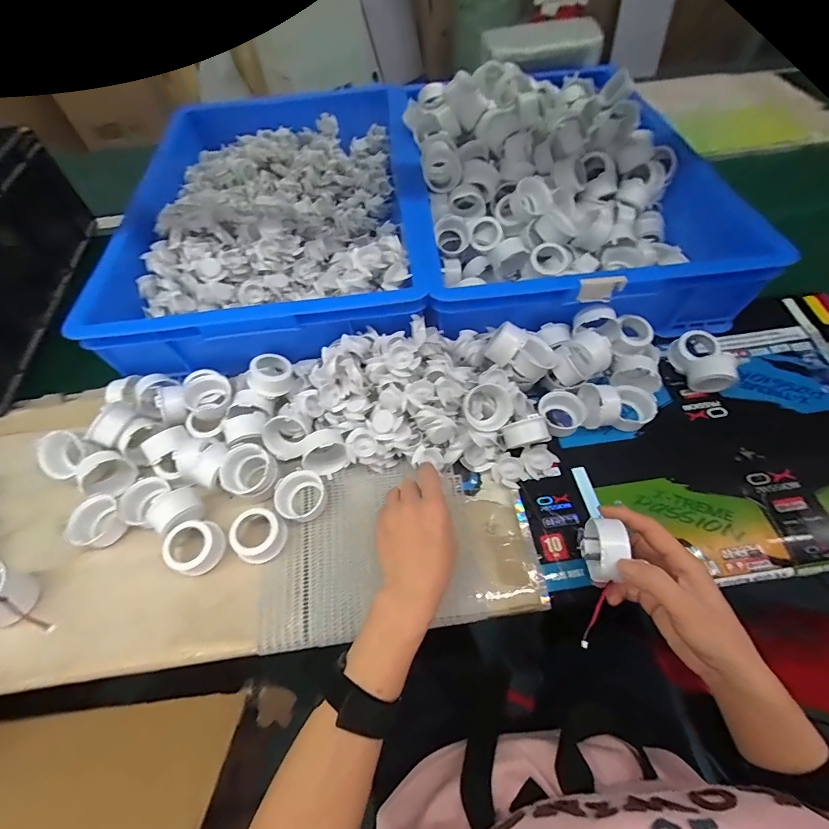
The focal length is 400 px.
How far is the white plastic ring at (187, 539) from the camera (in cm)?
41.3
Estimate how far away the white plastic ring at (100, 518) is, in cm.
43.5
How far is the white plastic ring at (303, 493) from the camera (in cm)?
44.1
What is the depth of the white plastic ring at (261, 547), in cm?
41.7
